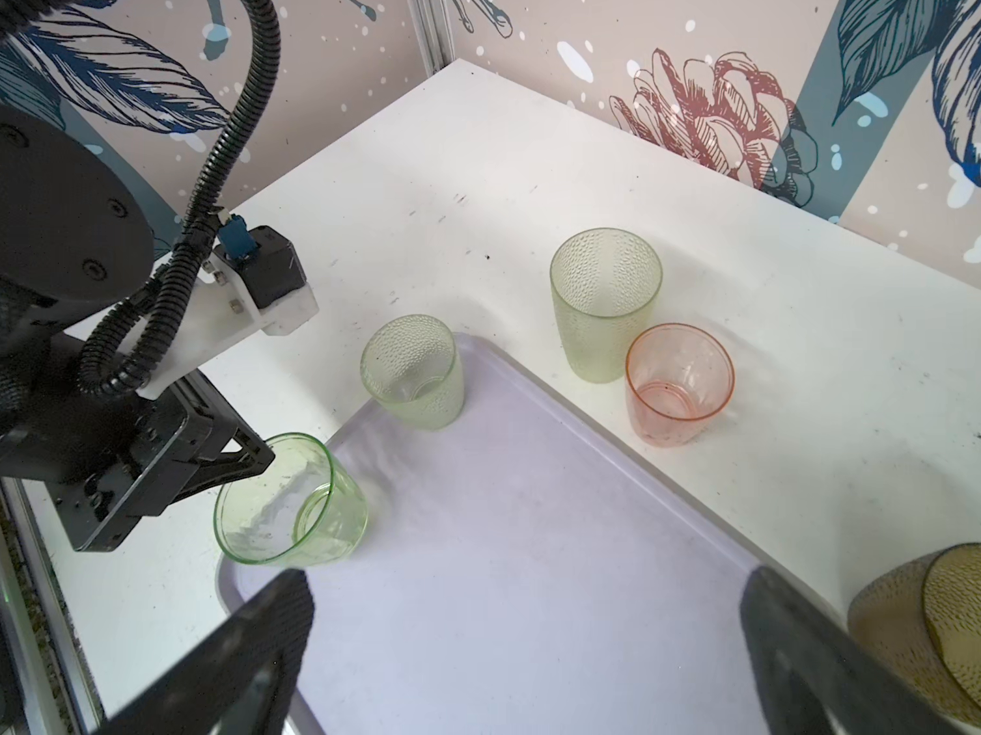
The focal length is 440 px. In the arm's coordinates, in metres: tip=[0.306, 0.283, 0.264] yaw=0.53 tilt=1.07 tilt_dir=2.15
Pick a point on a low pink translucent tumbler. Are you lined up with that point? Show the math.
Low pink translucent tumbler: pixel (696, 397)
Where the gripper would land, going straight down: (560, 637)
Error right in the picture ~ 0.120 m
Error up in the picture ~ 0.153 m
Picture right, in the arm's axes = (cos(yaw), sin(yaw)) = (cos(0.53), sin(0.53)) = (0.863, 0.506)
Picture up, in the arm's axes = (-sin(yaw), cos(yaw)) = (-0.506, 0.863)
Move = error right * picture right + error up * picture up = 0.120 * (0.863, 0.506) + 0.153 * (-0.506, 0.863) = (0.026, 0.193) m
New position = tip + move = (0.306, 0.283) + (0.026, 0.193) = (0.332, 0.476) m
Length of the move = sqrt(0.026**2 + 0.193**2) = 0.195 m
Lined up (within 0.02 m)? 0.195 >= 0.02, so no
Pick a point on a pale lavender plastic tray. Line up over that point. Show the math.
Pale lavender plastic tray: pixel (531, 600)
Where the gripper would land, going straight down: (560, 637)
Error right in the picture ~ -0.020 m
Error up in the picture ~ 0.021 m
Picture right, in the arm's axes = (cos(yaw), sin(yaw)) = (cos(0.53), sin(0.53)) = (0.863, 0.506)
Picture up, in the arm's axes = (-sin(yaw), cos(yaw)) = (-0.506, 0.863)
Move = error right * picture right + error up * picture up = -0.020 * (0.863, 0.506) + 0.021 * (-0.506, 0.863) = (-0.028, 0.008) m
New position = tip + move = (0.306, 0.283) + (-0.028, 0.008) = (0.278, 0.291) m
Length of the move = sqrt((-0.028)**2 + 0.008**2) = 0.029 m
Lined up before the move (within 0.02 m)? 0.029 >= 0.02, so no
